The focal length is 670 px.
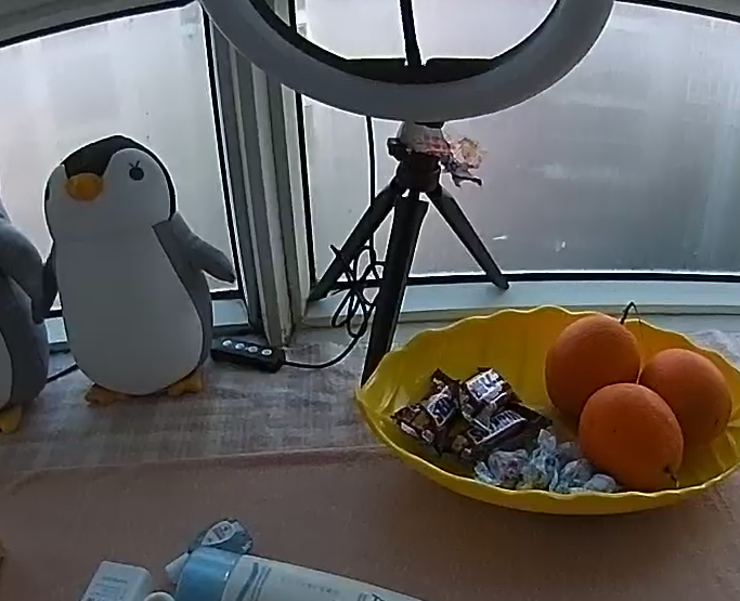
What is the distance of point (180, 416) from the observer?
51.6 cm

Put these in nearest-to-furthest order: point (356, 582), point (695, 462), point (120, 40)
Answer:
point (356, 582), point (695, 462), point (120, 40)

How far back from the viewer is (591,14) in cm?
34.9

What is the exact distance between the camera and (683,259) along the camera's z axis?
2.157 feet

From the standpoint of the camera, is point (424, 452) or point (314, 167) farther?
point (314, 167)

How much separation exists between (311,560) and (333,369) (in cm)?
20.9

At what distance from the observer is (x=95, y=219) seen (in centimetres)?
47.1

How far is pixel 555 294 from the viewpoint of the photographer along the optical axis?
0.634 m

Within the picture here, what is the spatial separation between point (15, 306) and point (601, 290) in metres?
0.545

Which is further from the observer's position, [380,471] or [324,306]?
[324,306]

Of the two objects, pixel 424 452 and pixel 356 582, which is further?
pixel 424 452

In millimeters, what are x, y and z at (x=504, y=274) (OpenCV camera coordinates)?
(131, -28, 650)

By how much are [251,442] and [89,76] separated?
34.6 cm

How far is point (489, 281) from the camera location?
2.123 feet

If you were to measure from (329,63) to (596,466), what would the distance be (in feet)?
1.048

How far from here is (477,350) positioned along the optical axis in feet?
1.702

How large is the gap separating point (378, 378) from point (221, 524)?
14.9 centimetres

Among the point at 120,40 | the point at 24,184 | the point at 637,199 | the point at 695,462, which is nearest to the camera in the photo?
the point at 695,462

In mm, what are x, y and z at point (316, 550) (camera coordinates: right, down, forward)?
(-33, 152, 388)

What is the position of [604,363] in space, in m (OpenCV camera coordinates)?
(0.166, 0.040, 0.456)

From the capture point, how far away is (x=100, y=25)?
0.506 m

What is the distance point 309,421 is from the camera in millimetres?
504

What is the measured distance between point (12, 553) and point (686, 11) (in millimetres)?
697
